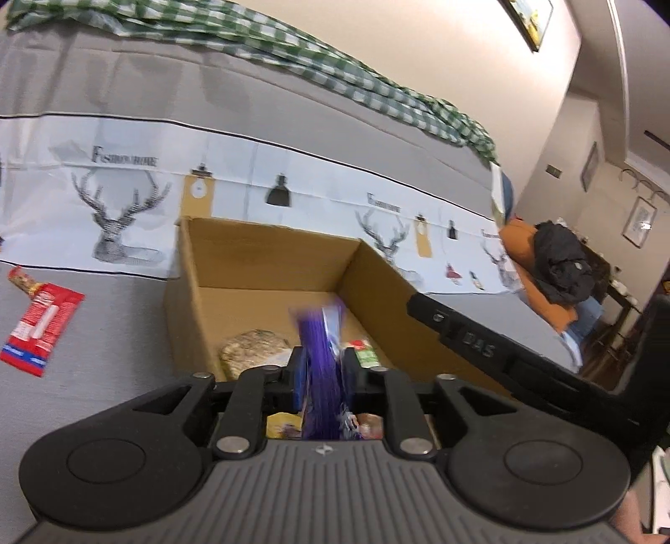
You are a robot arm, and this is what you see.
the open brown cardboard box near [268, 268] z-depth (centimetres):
43
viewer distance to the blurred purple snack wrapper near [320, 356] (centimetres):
14
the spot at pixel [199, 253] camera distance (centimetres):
37
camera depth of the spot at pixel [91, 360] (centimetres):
25
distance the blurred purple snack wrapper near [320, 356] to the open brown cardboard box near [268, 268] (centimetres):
31
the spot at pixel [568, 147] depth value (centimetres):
216
